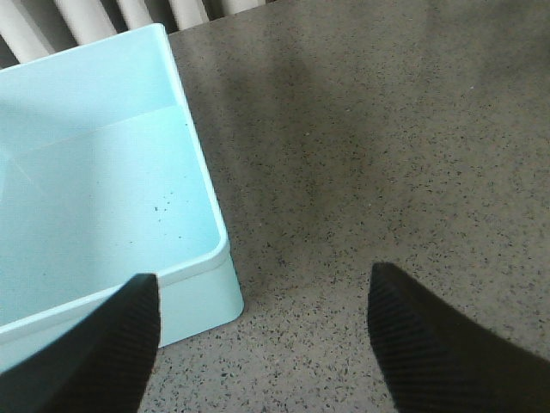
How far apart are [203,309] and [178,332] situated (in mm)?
33

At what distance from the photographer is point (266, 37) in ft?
1.96

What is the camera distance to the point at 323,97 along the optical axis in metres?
0.49

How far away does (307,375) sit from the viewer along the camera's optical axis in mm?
295

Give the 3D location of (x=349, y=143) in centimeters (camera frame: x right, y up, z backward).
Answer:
(7.6, 4.6, -43.6)

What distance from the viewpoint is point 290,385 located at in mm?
292

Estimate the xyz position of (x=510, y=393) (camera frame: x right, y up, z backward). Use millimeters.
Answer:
(34, -30, -62)

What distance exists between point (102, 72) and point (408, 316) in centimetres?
46.6

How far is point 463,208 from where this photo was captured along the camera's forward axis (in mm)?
363

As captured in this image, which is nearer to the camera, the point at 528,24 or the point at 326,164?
the point at 326,164

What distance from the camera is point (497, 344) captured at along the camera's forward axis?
0.245 feet

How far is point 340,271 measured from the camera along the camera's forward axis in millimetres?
342

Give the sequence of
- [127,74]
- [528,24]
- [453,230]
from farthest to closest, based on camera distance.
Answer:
[528,24] > [127,74] > [453,230]

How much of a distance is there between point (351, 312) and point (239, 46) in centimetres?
41.7

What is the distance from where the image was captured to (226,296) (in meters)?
0.29

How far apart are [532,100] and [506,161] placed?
0.308 ft

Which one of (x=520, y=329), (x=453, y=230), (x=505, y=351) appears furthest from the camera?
(x=453, y=230)

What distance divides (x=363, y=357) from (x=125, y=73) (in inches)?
15.13

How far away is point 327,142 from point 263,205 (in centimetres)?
10.1

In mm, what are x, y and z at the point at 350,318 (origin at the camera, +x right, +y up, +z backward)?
(56, -98, -316)

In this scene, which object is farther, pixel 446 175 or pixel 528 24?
pixel 528 24

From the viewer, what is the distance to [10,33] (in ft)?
1.92

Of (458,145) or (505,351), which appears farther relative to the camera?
(458,145)
